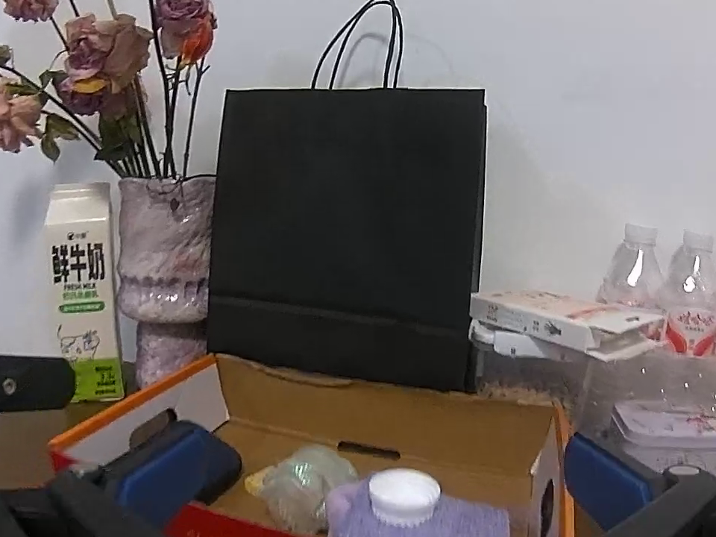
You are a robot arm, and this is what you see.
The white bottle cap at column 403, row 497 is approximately 41 mm in width.
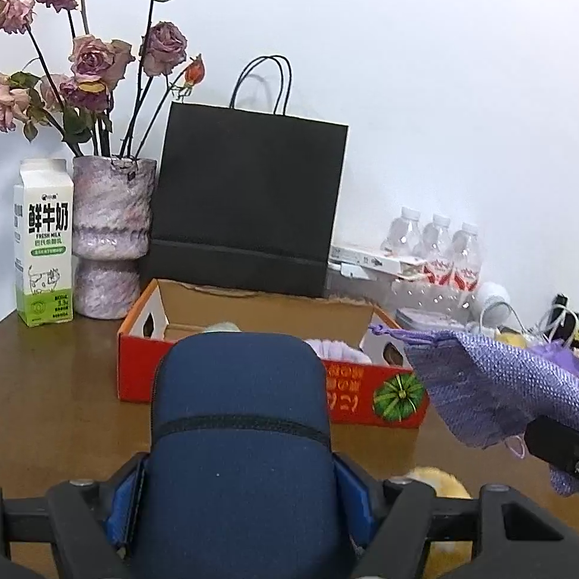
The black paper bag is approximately 251 mm in width.
